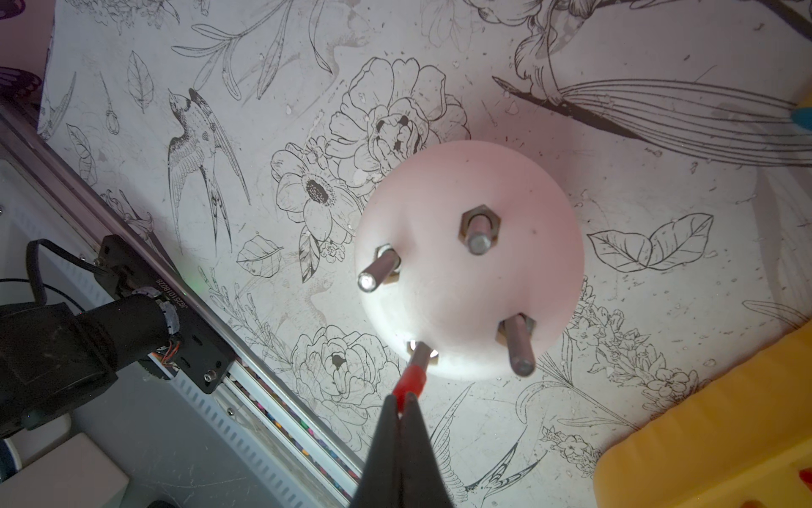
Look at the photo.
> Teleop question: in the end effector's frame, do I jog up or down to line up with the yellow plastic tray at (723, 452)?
Down.
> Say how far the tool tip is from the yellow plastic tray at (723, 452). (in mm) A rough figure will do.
About 192 millimetres.
